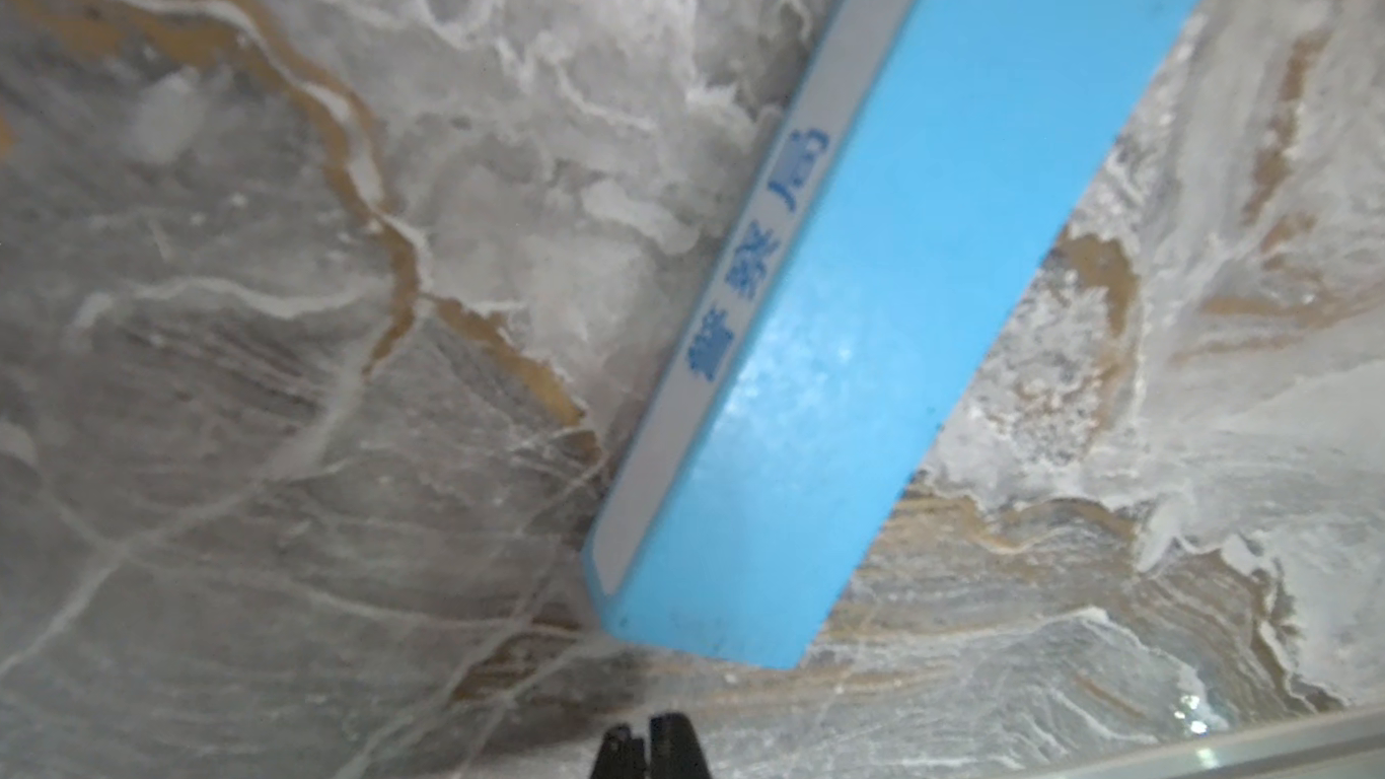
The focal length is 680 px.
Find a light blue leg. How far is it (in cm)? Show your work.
Location: (905, 242)
Edge pixels: (765, 157), (1015, 306)
Size in the image = √((1015 − 765)² + (306 − 157)²) = 291 px
Physical size ≈ 3.1 cm
Distance = focal length × physical size / size in the image = 680 × 3.1 / 291 = 7.2 cm
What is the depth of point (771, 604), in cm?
8.1
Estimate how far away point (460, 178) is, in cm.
6.7
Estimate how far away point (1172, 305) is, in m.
0.099
